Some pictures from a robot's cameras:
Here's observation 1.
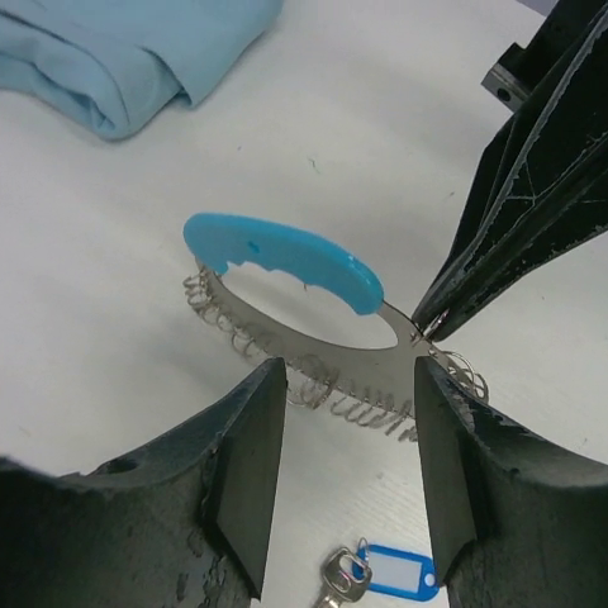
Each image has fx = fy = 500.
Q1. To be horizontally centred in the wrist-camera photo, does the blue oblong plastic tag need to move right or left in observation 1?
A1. Left.

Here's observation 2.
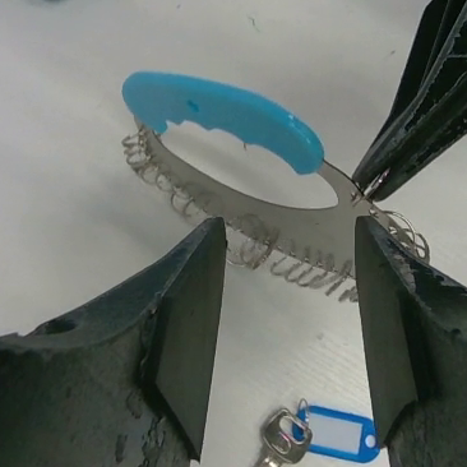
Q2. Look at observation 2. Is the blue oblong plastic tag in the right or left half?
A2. Right.

